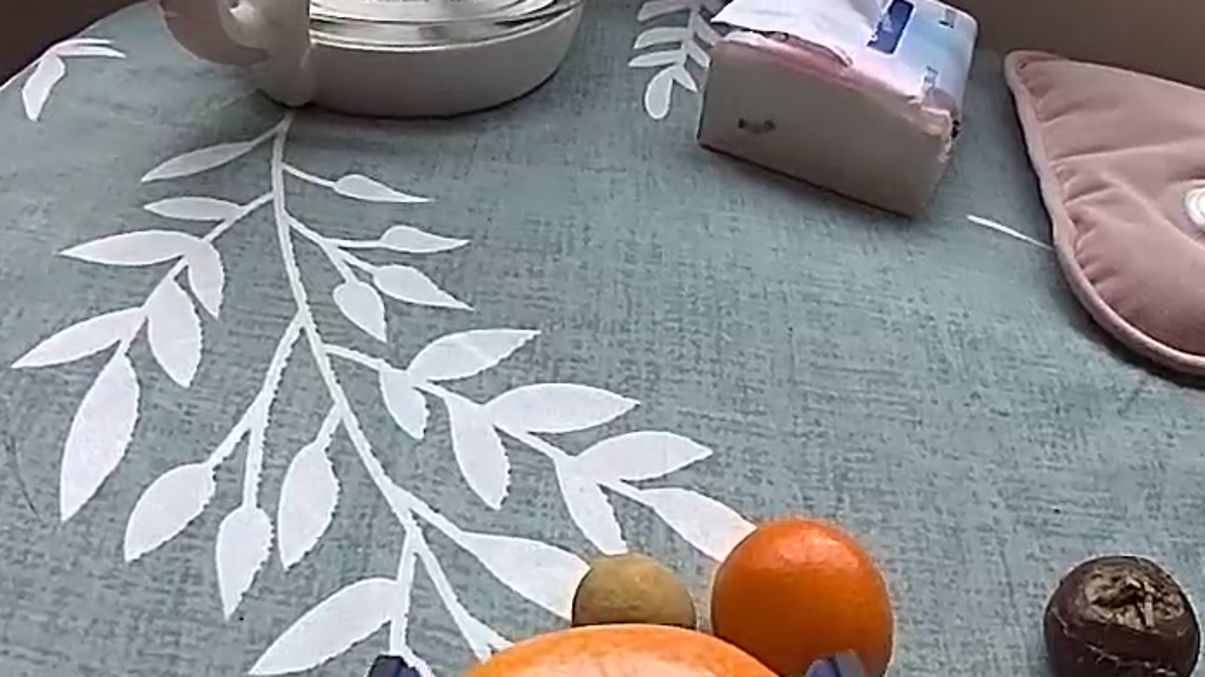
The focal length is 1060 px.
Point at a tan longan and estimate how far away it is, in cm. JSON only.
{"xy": [631, 596], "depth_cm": 21.0}
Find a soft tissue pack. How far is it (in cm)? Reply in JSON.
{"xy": [842, 75], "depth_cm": 36.1}
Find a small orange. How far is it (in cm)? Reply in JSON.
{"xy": [799, 601], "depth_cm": 20.5}
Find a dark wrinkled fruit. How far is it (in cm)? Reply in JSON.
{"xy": [1119, 631], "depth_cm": 21.8}
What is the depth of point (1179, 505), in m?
0.28
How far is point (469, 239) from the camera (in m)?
0.32
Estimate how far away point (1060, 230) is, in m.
0.36
